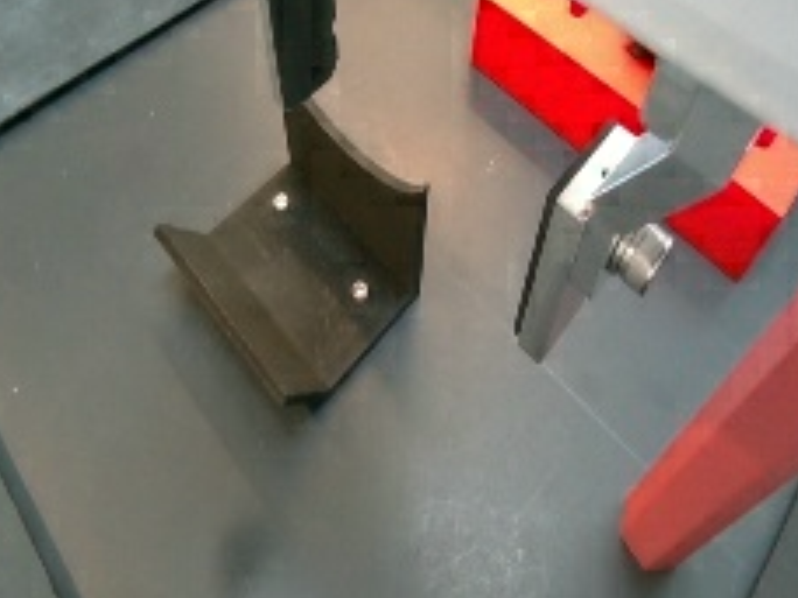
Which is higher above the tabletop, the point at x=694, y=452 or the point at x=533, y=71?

The point at x=694, y=452

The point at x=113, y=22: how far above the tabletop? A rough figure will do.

About 2 cm

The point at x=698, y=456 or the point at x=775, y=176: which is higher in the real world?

The point at x=698, y=456

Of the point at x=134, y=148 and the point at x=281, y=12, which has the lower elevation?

The point at x=134, y=148

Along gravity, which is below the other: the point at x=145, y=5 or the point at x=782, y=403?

The point at x=145, y=5

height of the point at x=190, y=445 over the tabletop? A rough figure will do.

About 0 cm

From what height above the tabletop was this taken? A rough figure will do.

About 29 cm

